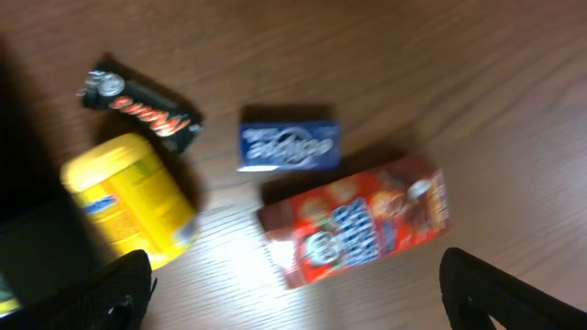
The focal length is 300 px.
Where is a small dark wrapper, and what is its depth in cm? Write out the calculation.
Location: (113, 92)
Opposite edges: (87, 78), (195, 134)
Size in the image = √((195 - 87)² + (134 - 78)²) = 122 px
True size ≈ 8.5 cm
Depth = focal length × true size / size in the image = 300 × 8.5 / 122 = 20.9 cm
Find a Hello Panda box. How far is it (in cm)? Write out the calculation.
Location: (373, 214)
Opposite edges: (270, 250), (445, 189)
Size in the image = √((445 - 270)² + (250 - 189)²) = 185 px
True size ≈ 14.4 cm
Depth = focal length × true size / size in the image = 300 × 14.4 / 185 = 23.4 cm
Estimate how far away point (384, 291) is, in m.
0.298
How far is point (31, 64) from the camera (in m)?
0.220
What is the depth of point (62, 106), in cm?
22.9
